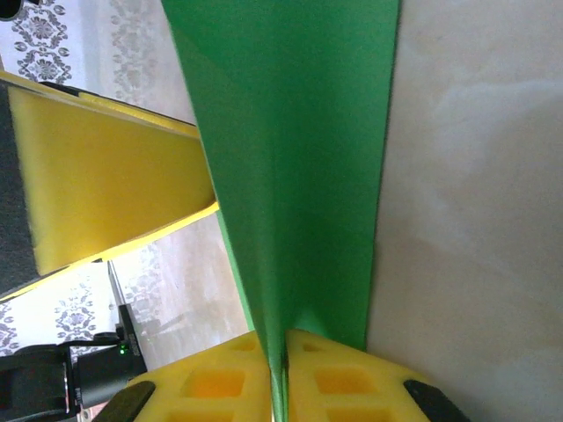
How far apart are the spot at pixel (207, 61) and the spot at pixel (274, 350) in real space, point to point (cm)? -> 6.9 cm.
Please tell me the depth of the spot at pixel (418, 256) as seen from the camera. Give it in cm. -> 6.8 cm.
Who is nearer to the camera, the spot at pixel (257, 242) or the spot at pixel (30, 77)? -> The spot at pixel (257, 242).
